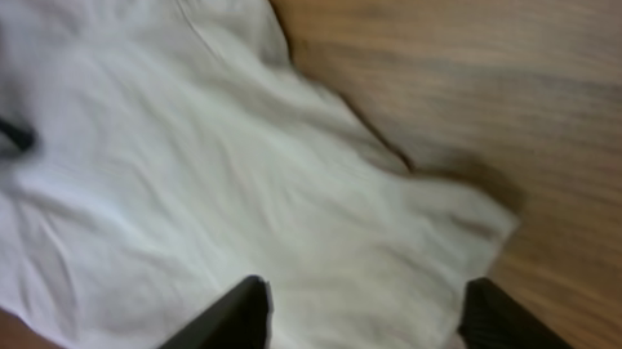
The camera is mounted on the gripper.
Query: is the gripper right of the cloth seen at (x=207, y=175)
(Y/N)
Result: Y.
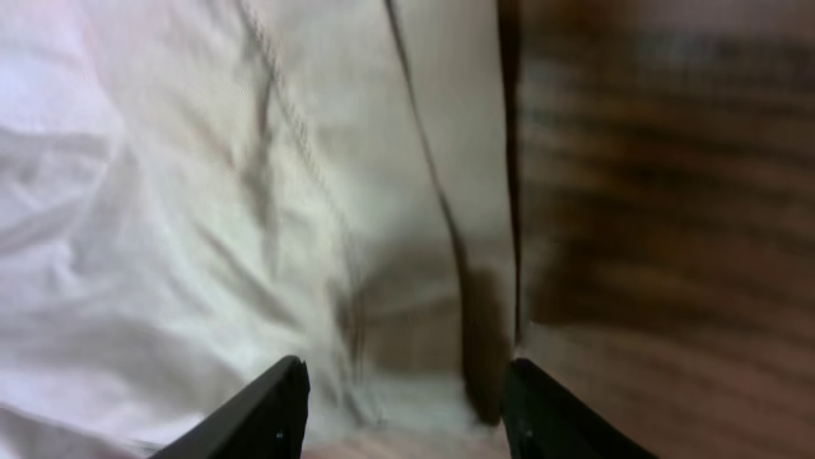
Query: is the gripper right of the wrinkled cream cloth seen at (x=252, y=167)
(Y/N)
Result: Y.
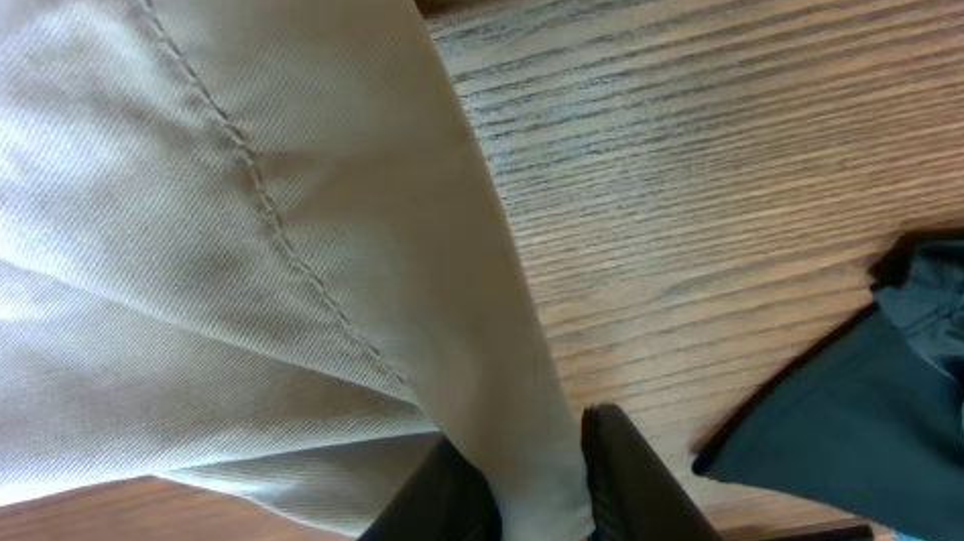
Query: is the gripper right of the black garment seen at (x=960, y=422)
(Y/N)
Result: N.
